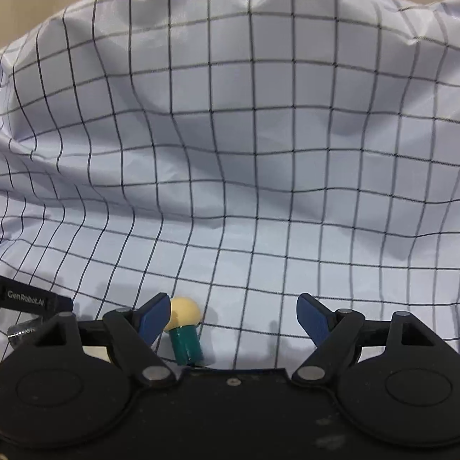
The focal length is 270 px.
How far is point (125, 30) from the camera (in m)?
0.163
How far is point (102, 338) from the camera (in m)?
0.076
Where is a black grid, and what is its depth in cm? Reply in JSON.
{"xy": [243, 159], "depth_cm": 23.8}
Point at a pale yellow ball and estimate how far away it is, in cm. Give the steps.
Position in the image: (186, 313)
Edge pixels: (177, 297), (183, 326)
Apparent size = sqrt((183 - 177)^2 + (326 - 297)^2) = 30 px
Actual size: about 2.5 cm
Distance = focal length * actual size / apparent size = 270 * 2.5 / 30 = 22.5 cm
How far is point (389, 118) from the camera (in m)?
0.194
